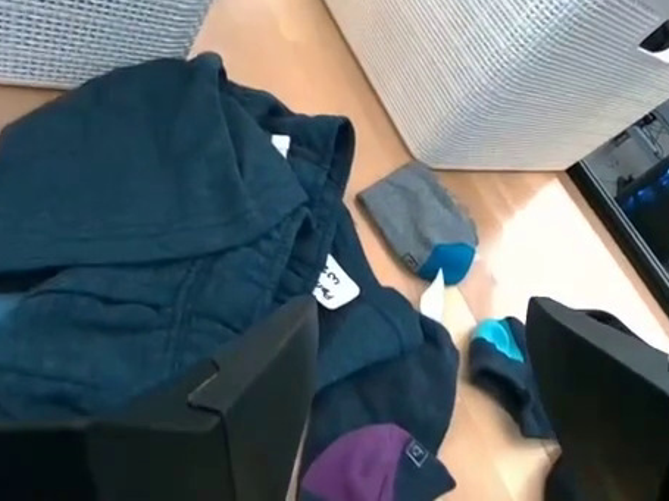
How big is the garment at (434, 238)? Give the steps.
Real size ≈ 9.9 cm
Opposite edges: (384, 178), (465, 275)
Size in pixels = sqrt((465 - 384)^2 + (275 - 178)^2) = 126 px
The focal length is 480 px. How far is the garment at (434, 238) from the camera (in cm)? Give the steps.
Distance = focal length * real size / size in pixels = 480 * 9.9 / 126 = 37.7 cm
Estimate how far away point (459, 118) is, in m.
0.390
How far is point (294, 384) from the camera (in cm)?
7.9
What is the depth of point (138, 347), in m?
0.184
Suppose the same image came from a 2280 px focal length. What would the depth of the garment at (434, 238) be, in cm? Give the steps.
Distance = focal length * real size / size in pixels = 2280 * 9.9 / 126 = 179.1 cm
